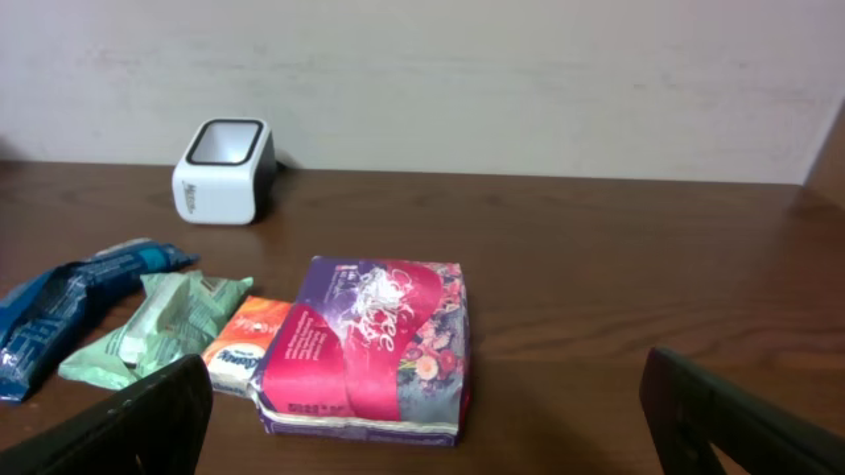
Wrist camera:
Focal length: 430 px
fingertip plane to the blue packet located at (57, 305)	7.4 inches
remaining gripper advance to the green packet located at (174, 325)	6.4 inches
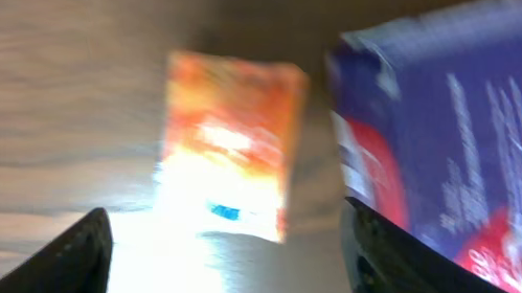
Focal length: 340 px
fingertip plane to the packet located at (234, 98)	2.0 inches
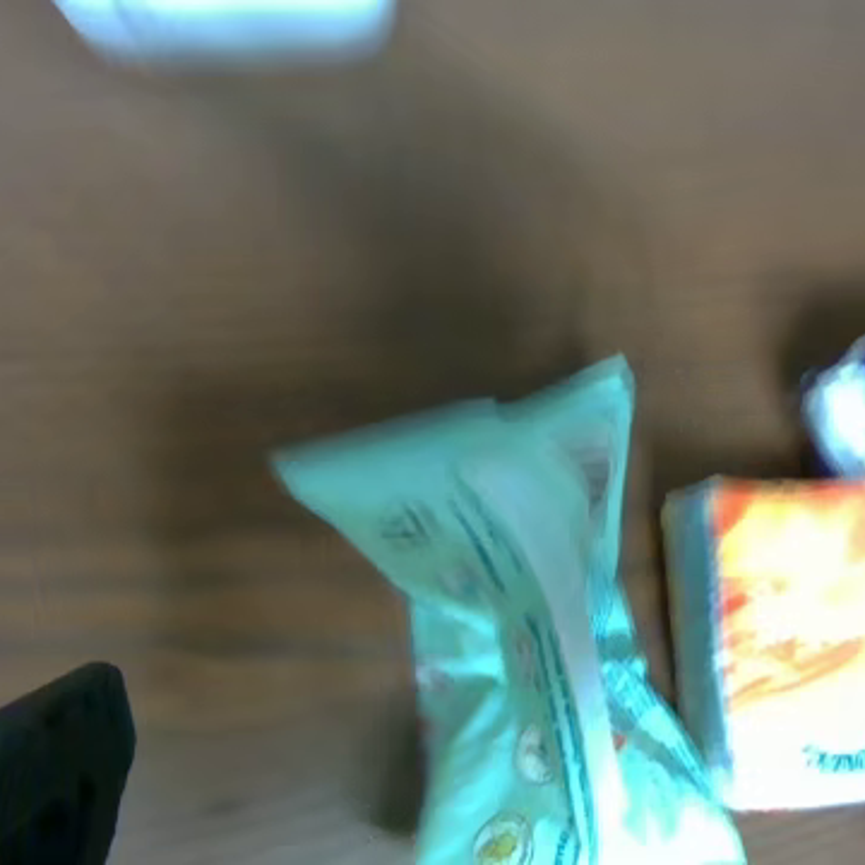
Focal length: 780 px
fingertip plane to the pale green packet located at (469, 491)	2.4 inches
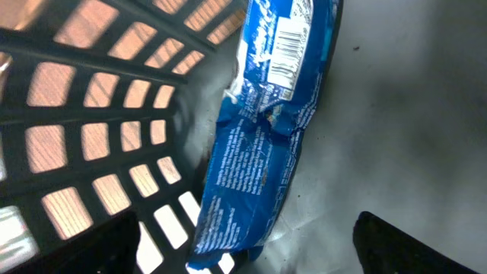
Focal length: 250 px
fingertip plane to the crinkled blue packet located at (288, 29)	2.7 inches
